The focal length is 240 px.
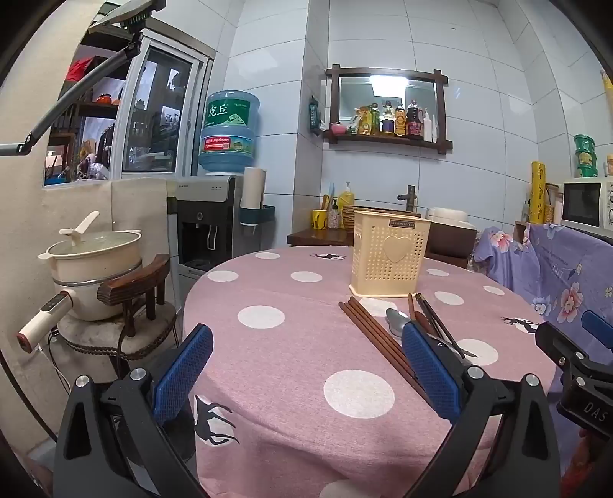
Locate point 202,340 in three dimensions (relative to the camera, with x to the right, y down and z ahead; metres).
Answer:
(-0.047, 0.037, 0.094)

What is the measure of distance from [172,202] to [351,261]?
0.84 meters

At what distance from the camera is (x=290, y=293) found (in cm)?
42.6

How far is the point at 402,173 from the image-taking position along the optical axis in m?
1.22

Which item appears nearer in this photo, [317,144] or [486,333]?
[486,333]

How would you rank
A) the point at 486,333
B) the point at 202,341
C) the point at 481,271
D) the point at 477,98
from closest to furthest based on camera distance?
the point at 202,341, the point at 486,333, the point at 481,271, the point at 477,98

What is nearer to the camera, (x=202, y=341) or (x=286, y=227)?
(x=202, y=341)

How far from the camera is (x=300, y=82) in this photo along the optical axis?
0.91 m

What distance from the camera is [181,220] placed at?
95.8cm

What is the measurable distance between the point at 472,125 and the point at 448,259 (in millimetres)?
928

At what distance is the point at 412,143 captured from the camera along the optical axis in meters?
1.11

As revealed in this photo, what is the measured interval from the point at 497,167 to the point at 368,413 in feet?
5.00

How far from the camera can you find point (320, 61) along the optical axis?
1083 millimetres

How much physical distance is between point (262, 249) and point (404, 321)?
95.2 centimetres

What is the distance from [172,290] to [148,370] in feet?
3.75

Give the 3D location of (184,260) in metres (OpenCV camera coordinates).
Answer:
(-0.584, 0.016, 1.014)

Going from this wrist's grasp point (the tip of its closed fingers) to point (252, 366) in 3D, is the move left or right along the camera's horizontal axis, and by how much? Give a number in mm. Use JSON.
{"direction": "left", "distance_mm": 57}

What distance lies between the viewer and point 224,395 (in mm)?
181

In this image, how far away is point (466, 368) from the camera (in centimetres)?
6.1

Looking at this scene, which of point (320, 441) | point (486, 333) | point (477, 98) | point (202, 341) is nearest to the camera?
point (202, 341)

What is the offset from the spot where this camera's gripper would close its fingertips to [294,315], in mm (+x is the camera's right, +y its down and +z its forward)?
(-18, 53, 213)

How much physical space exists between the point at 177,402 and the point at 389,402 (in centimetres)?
19.0

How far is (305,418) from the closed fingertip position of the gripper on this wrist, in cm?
10.5

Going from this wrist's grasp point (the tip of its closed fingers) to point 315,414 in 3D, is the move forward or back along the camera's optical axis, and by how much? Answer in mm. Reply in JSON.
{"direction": "forward", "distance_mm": 37}

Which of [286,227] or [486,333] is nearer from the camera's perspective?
[486,333]

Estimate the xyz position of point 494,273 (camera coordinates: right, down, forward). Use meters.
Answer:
(0.737, 0.066, 0.709)

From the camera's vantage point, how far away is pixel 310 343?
0.28 m
